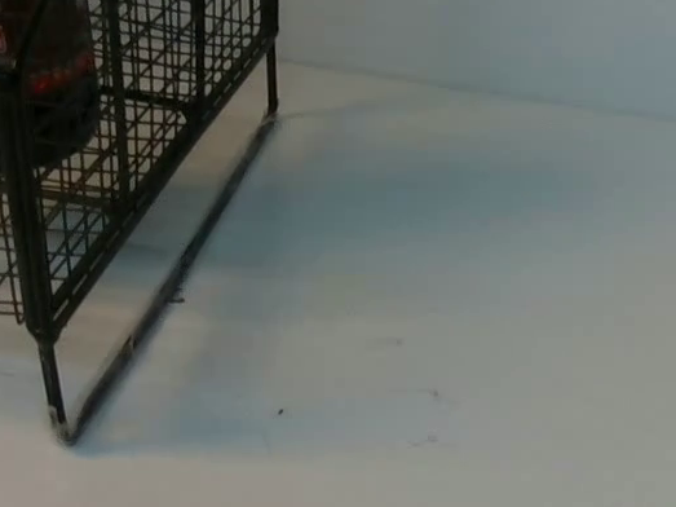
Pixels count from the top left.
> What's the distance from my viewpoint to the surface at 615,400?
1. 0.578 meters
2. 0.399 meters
2.
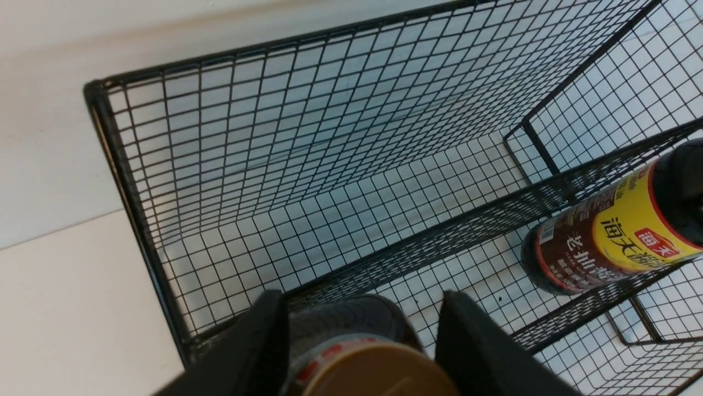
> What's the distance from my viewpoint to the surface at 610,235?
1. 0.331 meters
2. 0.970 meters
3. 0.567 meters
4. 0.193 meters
1.
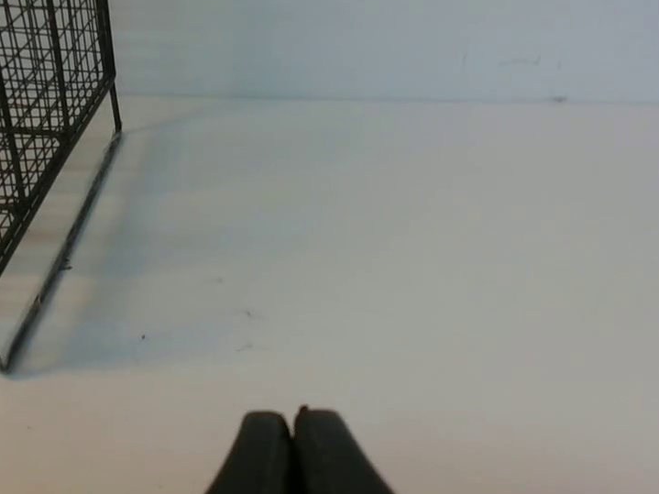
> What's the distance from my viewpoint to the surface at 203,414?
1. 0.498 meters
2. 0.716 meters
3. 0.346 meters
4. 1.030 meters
3.
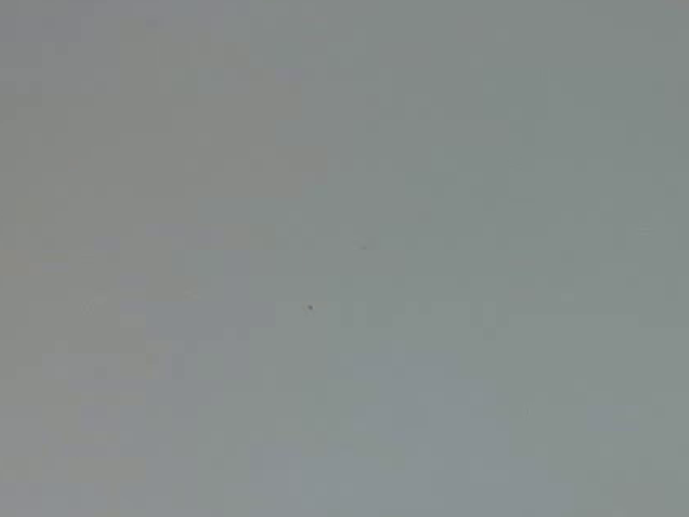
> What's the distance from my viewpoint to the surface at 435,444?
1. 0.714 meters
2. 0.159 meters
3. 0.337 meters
3.
